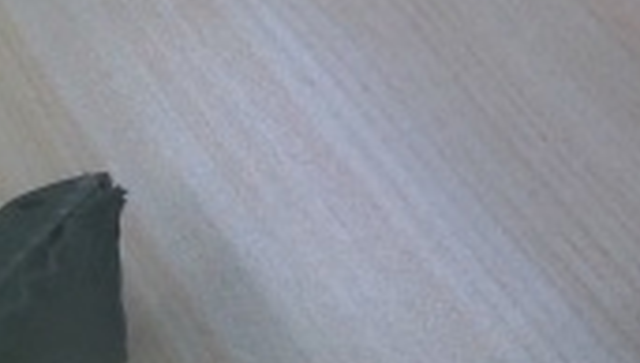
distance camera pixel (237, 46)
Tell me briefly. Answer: That's 127 millimeters.
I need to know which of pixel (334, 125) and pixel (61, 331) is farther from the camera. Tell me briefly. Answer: Pixel (334, 125) is the more distant one.
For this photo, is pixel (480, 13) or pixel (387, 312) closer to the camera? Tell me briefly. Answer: Pixel (387, 312).
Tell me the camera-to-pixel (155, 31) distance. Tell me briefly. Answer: Its depth is about 129 millimeters.
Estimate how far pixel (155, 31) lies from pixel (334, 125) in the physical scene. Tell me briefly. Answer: ~33 millimeters
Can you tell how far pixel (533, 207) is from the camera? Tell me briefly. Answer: I'd say 112 millimeters.
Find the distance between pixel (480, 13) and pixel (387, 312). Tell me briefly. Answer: They're about 52 millimeters apart.
